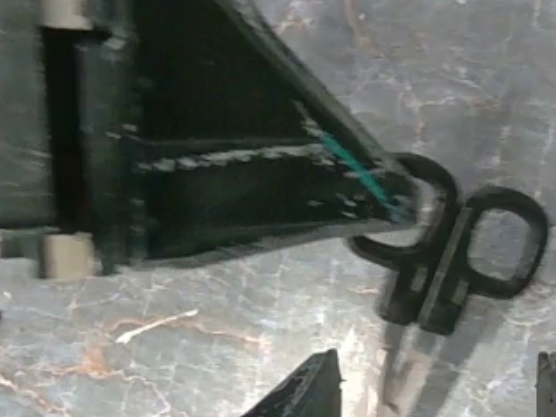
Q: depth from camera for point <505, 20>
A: 257 millimeters
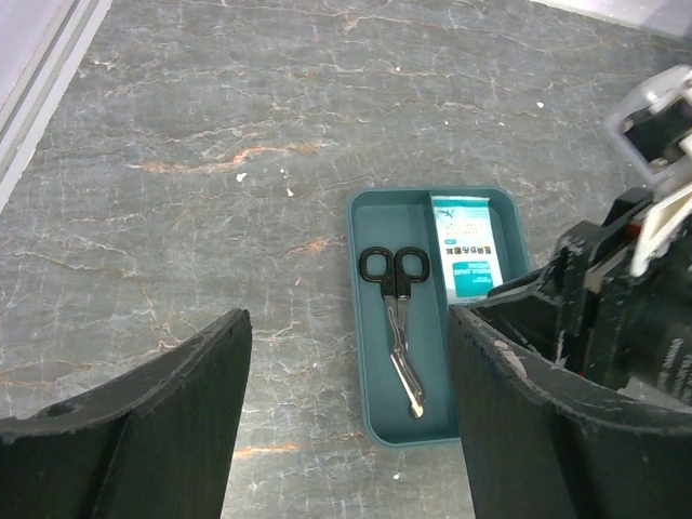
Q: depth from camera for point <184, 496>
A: 90 millimeters
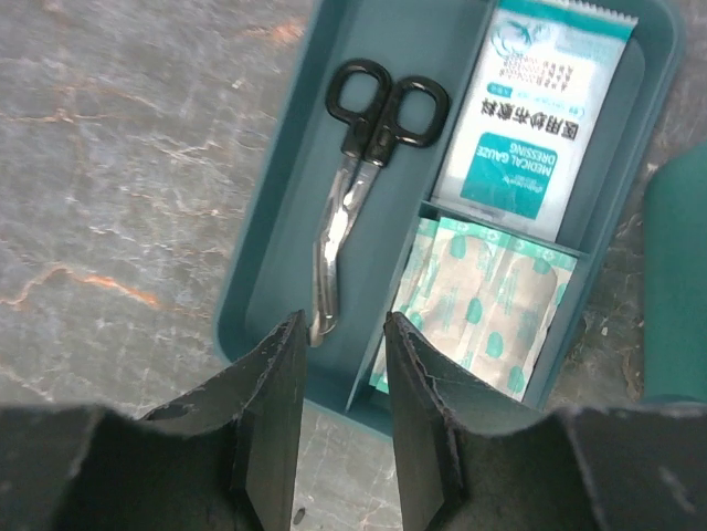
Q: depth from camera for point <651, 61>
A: 205 millimeters
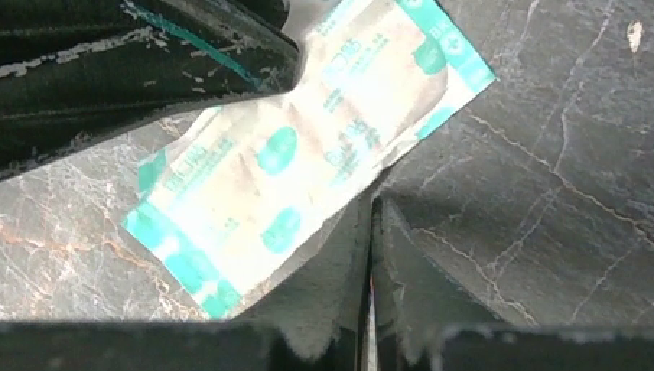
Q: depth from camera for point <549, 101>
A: 130 millimeters
